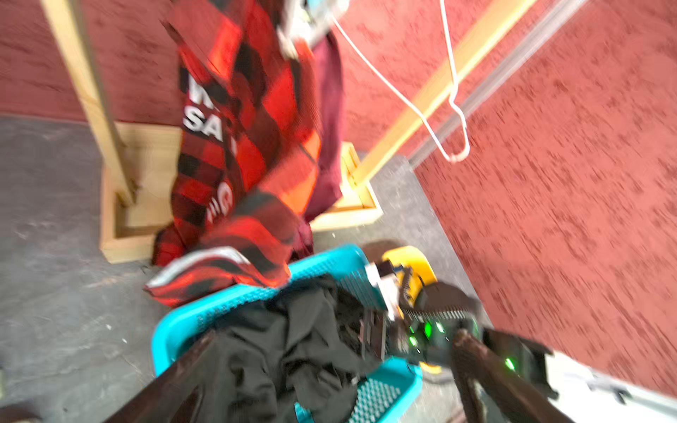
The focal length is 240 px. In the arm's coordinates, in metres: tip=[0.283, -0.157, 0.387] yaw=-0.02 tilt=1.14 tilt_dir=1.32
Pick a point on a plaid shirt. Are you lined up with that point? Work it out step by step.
Plaid shirt: pixel (250, 143)
Spot straight below the gripper: (234, 376)
Offset right in the image: about -0.052 m, ignoring height (the point only appears right of the landing spot because of the viewpoint)
Offset up in the image: about 0.148 m
Image right, in the arm's axes = (cos(yaw), sin(yaw)) = (cos(-0.02), sin(-0.02)) = (1.000, -0.020)
Image up, in the arm's axes = (-sin(yaw), cos(yaw)) = (0.020, 1.000)
Move = offset right * image right + offset up * image up = -0.052 * (1.000, -0.020) + 0.148 * (0.020, 1.000) = (-0.049, 0.149) m
Goal = tip + move = (0.283, -0.157) + (-0.049, 0.149) = (0.234, -0.008) m
Length of the move = sqrt((-0.049)^2 + 0.149^2) = 0.157 m
Lined up (within 0.02 m)? 0.157 >= 0.02, so no
